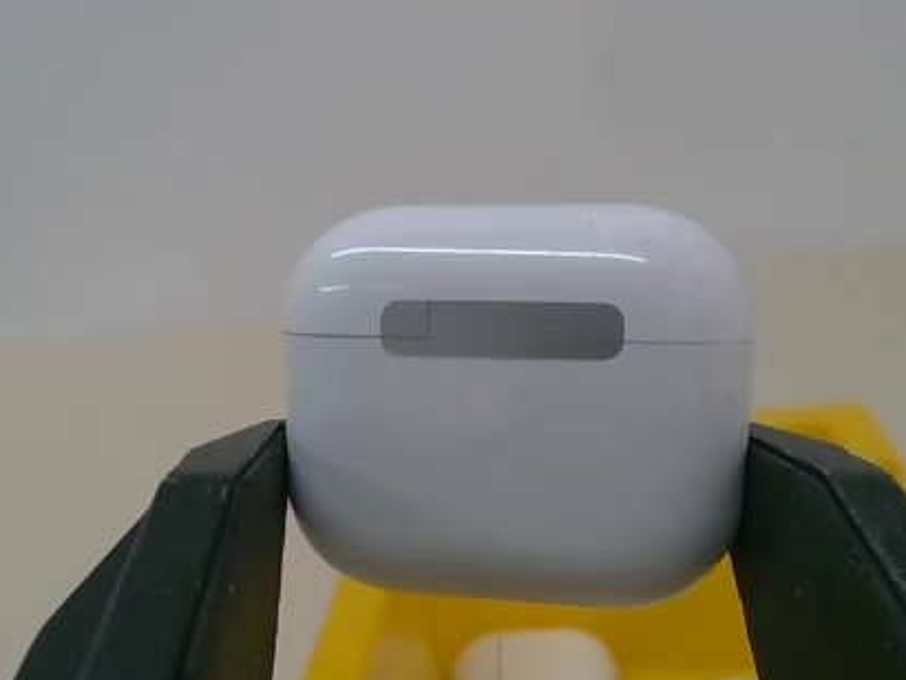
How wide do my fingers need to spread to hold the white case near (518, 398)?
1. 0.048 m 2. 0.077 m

1

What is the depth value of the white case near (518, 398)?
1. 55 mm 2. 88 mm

2

